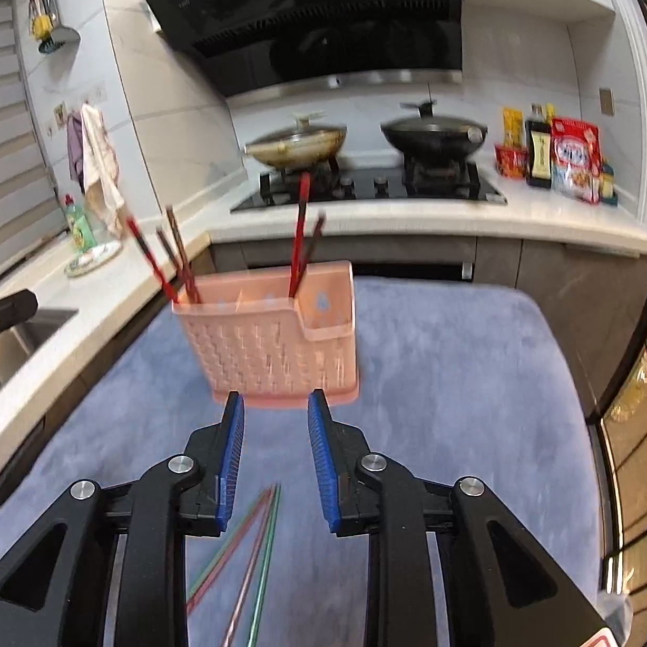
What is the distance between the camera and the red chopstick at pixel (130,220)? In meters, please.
0.286 m
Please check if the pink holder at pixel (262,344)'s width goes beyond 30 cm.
nope
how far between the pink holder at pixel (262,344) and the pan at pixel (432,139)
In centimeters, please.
71.0 cm
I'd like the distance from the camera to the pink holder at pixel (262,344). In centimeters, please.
33.1 cm
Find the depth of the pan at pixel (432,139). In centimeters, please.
66.0 cm
